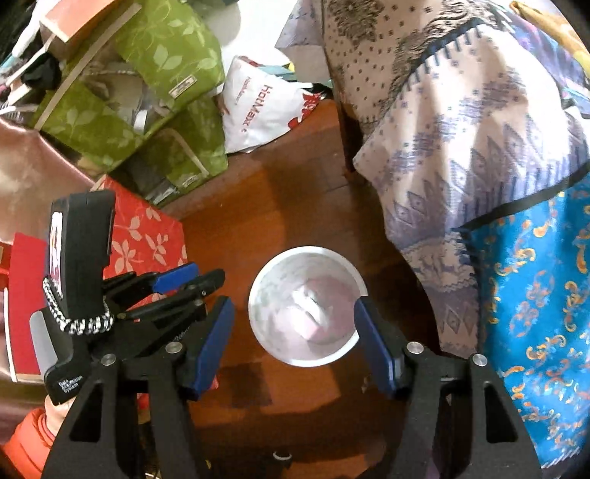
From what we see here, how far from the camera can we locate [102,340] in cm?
8.4

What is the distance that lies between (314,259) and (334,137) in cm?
45.7

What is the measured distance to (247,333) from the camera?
547mm

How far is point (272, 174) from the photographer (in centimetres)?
68.3

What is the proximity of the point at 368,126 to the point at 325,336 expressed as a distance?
0.41 metres

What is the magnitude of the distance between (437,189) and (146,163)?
72.9 cm

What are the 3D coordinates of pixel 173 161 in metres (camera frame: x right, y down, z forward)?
(-0.364, -0.236, 0.615)

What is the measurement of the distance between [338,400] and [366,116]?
53.9 centimetres

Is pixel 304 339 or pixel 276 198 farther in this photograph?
pixel 276 198

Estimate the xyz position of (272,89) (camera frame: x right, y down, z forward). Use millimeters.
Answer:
(-63, -437, 586)

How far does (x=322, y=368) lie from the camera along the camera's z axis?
18.57 inches

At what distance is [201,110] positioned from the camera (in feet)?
1.86

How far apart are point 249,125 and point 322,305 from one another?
0.56 meters

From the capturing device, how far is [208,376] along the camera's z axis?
7.1 centimetres

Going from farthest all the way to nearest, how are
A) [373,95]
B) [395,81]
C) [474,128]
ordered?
[373,95], [395,81], [474,128]

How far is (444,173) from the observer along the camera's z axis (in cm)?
13.1

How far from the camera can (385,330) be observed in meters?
0.09

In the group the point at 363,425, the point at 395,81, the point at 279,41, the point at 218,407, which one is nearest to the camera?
the point at 395,81

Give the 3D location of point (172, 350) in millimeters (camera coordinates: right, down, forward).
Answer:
(-44, 40, 70)

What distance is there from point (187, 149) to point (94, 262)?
2.062ft

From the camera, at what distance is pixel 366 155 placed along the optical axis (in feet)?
0.65

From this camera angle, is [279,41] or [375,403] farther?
[375,403]

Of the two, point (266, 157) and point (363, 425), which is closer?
point (363, 425)
